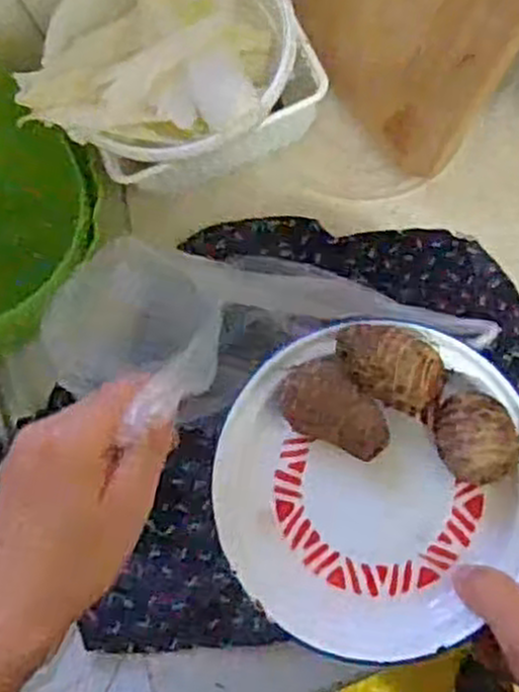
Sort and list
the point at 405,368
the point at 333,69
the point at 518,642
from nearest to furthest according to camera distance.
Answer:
1. the point at 518,642
2. the point at 405,368
3. the point at 333,69

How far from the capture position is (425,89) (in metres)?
0.55

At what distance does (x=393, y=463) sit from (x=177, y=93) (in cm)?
29.5

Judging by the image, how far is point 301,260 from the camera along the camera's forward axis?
24.39 inches

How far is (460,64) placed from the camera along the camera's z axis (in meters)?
0.52

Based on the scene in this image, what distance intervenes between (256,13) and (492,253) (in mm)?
252

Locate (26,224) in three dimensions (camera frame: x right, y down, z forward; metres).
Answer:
(-0.175, -0.094, 0.630)

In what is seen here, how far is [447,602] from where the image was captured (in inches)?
15.18

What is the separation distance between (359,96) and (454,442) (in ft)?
1.07

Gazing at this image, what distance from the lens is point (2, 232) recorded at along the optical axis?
0.62m

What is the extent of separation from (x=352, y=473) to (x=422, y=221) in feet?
0.91

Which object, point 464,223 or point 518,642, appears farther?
point 464,223

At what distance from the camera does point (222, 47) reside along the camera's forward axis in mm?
541

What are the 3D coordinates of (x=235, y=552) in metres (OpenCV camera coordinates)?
(-0.011, 0.100, 0.399)

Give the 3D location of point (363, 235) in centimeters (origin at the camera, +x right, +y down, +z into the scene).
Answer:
(8.4, -8.9, 63.4)

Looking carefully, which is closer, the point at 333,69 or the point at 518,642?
the point at 518,642

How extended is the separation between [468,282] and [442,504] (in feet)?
0.77

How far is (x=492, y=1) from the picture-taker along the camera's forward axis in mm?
477

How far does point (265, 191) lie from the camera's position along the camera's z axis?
2.073 ft

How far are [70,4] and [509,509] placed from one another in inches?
17.88

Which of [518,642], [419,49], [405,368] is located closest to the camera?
[518,642]

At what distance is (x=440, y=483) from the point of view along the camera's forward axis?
1.330 ft

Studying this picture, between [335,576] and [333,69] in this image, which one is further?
[333,69]
